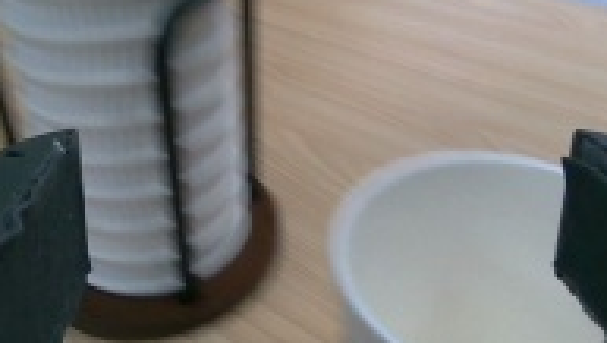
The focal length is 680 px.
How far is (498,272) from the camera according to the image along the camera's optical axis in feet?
0.645

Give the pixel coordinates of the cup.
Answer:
(470, 335)

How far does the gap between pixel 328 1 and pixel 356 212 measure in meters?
0.365

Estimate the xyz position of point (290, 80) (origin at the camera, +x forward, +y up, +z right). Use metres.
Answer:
(0.413, 0.056, -0.008)

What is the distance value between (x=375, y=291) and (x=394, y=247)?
0.041 feet

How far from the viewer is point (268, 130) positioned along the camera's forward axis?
1.210 feet

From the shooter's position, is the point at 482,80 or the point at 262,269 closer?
the point at 262,269

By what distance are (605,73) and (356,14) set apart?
168 millimetres

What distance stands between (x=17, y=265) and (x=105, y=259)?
0.578ft

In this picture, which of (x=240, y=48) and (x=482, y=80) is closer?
(x=240, y=48)

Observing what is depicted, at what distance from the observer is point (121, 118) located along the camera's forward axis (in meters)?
0.209

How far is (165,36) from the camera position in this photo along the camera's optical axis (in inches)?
7.56

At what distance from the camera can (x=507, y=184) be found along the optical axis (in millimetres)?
190

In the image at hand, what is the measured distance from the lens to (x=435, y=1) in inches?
19.95

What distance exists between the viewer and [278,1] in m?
0.510

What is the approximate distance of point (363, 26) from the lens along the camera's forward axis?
47.2 cm

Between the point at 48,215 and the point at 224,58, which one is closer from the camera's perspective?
the point at 48,215

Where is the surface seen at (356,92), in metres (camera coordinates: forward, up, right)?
(0.402, 0.046, 0.031)
